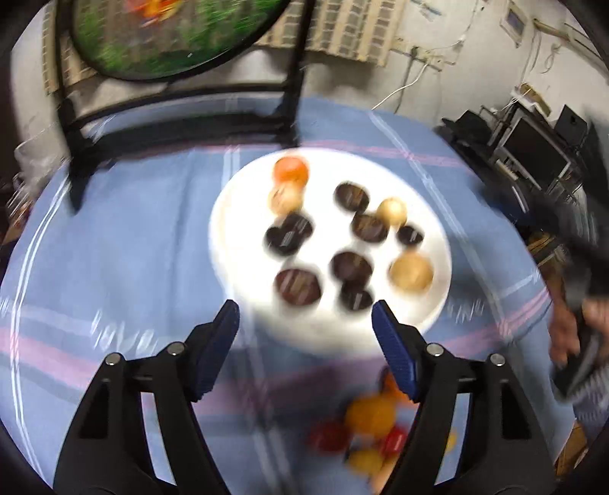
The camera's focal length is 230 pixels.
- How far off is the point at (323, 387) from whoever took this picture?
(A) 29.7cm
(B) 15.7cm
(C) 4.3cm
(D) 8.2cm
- (B)
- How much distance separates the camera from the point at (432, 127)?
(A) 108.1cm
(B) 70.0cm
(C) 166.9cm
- (A)
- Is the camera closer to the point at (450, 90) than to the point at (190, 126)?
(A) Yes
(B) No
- (B)
